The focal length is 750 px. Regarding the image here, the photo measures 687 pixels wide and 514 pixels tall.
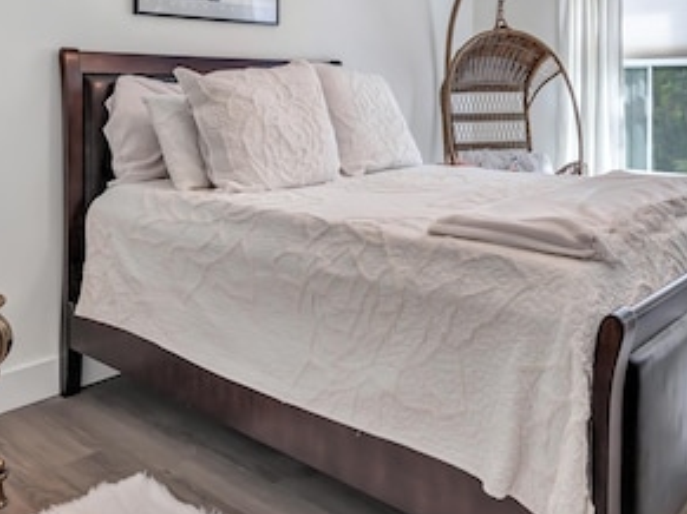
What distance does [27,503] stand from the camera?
2245 millimetres

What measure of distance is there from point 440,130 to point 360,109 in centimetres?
165

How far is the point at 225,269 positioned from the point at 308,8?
2072mm

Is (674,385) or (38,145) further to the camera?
(38,145)

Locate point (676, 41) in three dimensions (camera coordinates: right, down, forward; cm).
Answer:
(192, -125, 416)

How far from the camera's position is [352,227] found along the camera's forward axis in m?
1.96

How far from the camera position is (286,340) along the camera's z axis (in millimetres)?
2055

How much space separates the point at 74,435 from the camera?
2686mm

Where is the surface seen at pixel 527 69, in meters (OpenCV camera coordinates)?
(1.12, -1.15, 4.44)

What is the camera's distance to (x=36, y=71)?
9.08ft

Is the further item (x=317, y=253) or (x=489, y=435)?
(x=317, y=253)

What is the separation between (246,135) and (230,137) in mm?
61

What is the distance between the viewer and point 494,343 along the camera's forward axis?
161cm

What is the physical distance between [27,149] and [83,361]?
2.85 ft

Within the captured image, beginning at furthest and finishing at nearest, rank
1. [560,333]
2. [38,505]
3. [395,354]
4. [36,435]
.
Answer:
[36,435]
[38,505]
[395,354]
[560,333]

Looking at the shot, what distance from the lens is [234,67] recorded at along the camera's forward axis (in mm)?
3415

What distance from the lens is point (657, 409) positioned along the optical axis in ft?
5.18

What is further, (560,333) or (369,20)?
(369,20)

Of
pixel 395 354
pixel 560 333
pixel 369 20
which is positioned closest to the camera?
pixel 560 333

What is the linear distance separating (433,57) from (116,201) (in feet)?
8.69

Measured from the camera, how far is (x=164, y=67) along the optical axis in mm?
3101

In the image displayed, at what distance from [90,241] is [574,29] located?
3.11m

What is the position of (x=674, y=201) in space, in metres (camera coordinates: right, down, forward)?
(0.93, -0.16, 2.07)
